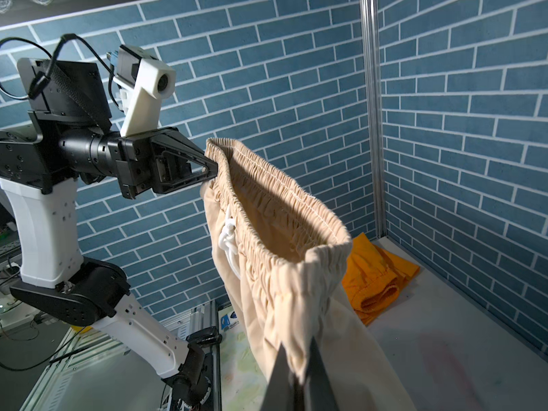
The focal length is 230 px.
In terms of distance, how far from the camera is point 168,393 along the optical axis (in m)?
0.642

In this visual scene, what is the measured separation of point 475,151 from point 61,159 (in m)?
0.750

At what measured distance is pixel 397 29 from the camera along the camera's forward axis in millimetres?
597

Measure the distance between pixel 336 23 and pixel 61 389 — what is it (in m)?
1.312

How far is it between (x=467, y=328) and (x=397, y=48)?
0.722m

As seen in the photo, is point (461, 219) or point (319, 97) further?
point (319, 97)

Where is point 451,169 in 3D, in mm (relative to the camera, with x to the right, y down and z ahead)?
(467, -89, 567)

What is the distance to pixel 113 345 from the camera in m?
0.856

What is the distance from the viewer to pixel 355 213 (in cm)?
90.9

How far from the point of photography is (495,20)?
1.282ft

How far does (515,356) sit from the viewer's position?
0.466 metres

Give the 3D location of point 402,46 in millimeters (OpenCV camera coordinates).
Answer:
(344, -395, 597)

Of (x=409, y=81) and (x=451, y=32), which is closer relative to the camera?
(x=451, y=32)

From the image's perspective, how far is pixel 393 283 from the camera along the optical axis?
682 mm

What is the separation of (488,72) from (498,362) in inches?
23.08

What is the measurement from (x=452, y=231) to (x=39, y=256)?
893 millimetres

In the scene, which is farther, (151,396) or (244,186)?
(151,396)

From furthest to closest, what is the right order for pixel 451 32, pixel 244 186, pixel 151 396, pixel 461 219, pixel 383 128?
pixel 383 128 > pixel 151 396 > pixel 461 219 > pixel 451 32 > pixel 244 186

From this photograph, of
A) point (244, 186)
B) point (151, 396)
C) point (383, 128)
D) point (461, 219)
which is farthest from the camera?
point (383, 128)

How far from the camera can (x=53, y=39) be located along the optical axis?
547mm

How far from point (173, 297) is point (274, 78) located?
759 mm

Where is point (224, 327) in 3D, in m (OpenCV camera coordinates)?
(-0.159, 0.381, 0.774)

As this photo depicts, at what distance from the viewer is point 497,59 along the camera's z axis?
0.404 meters
